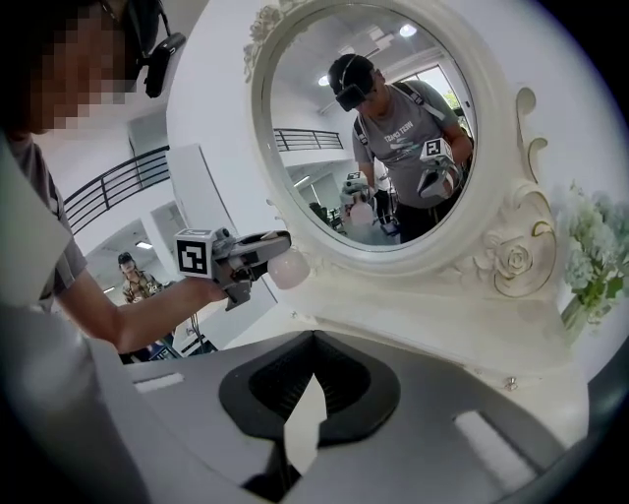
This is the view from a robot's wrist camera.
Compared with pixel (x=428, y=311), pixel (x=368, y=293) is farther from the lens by 4.5 inches.
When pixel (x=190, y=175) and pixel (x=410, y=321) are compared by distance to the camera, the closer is pixel (x=410, y=321).
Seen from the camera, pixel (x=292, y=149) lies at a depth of 131.7 inches.
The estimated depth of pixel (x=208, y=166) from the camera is 34.3 inches.
